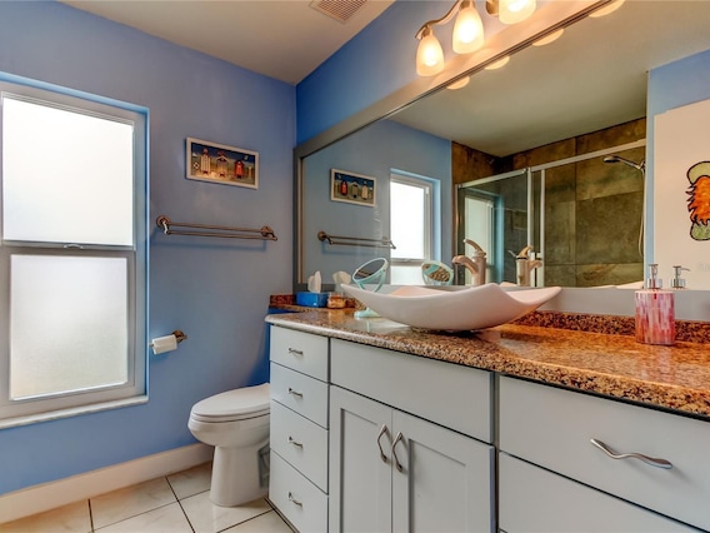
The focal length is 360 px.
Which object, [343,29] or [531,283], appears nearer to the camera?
[531,283]

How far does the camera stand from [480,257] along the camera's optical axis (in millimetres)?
1416

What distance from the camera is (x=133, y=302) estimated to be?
1.94 meters

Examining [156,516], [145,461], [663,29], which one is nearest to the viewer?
[663,29]

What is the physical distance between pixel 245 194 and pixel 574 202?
1.76m

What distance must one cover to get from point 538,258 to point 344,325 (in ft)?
2.32

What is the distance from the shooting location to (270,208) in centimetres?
234

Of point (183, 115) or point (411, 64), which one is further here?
point (183, 115)

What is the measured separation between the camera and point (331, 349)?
48.8 inches

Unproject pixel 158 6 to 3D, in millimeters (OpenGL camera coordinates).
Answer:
(-961, 1265, -1732)

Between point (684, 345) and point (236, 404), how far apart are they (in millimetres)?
1655

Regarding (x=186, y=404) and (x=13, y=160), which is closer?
(x=13, y=160)

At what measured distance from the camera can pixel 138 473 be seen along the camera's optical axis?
1.85 meters

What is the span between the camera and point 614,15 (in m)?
1.08

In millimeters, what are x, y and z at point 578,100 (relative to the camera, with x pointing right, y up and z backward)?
(714, 532, -1189)

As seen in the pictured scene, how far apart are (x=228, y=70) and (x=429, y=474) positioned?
7.72 feet

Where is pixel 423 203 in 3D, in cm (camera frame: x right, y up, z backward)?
(32, 30, -172)

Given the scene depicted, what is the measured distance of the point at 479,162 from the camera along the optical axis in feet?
4.74

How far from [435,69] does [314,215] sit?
113 centimetres

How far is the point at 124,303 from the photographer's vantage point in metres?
1.93

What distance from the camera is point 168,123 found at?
1983 mm

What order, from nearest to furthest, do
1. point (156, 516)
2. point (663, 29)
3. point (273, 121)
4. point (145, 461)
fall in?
point (663, 29) < point (156, 516) < point (145, 461) < point (273, 121)

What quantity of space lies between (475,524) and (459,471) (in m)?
0.11
